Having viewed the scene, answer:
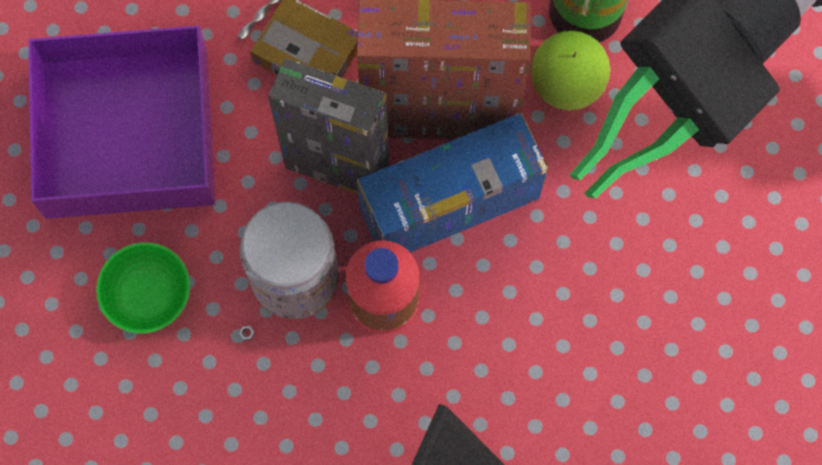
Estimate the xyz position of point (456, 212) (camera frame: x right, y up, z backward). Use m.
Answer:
(0.042, 0.019, -1.425)

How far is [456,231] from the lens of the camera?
1.488m

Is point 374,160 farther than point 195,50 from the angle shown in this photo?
No

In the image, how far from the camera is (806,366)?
1.463 m

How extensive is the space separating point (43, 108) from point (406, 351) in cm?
43.8

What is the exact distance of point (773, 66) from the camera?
60.96 inches

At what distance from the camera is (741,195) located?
1.510 meters

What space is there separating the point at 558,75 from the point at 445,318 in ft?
0.853

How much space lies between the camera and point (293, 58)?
1.519 m

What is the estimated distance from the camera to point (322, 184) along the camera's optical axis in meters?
1.512

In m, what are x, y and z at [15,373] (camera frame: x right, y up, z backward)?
(-0.379, -0.135, -1.459)

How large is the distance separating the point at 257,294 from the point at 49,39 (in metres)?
0.329

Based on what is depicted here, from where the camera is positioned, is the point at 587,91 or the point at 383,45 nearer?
the point at 383,45

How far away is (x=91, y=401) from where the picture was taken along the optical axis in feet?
4.763

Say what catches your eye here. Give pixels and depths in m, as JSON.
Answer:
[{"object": "jar", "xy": [290, 260], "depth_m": 1.362}]

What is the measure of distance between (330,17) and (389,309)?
330mm

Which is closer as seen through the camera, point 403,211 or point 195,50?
point 403,211

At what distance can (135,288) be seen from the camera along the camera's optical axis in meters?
1.478
